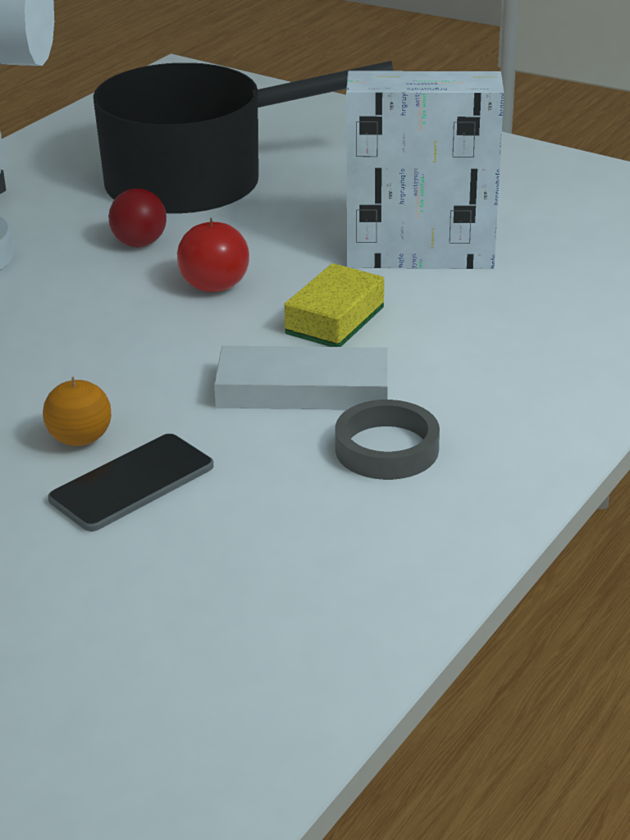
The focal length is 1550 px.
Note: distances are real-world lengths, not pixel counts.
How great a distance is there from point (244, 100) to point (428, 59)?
2.84 meters

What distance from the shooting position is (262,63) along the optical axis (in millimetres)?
4667

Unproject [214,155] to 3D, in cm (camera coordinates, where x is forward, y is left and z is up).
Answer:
(184.1, 11.9, 31.4)

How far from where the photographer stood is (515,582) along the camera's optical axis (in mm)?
1291

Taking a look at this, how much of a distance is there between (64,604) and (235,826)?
11.10 inches

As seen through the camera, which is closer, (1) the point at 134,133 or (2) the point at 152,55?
(1) the point at 134,133

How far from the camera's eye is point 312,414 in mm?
1503

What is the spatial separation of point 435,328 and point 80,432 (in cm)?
41.3

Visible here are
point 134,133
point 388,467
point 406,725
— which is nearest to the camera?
point 406,725

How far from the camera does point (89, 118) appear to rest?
83.35 inches

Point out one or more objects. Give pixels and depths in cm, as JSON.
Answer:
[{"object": "sponge", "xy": [334, 305], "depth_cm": 160.3}, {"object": "ball", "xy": [137, 217], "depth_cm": 175.5}]

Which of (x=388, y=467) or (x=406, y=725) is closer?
(x=406, y=725)

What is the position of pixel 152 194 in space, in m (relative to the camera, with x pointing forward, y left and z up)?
(1.775, 0.186, 0.258)

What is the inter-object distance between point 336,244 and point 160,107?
0.36 m

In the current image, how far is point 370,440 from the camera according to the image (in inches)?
57.70

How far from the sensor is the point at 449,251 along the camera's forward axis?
1.73 meters

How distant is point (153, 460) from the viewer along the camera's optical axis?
1429 mm

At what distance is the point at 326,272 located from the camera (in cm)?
166.2
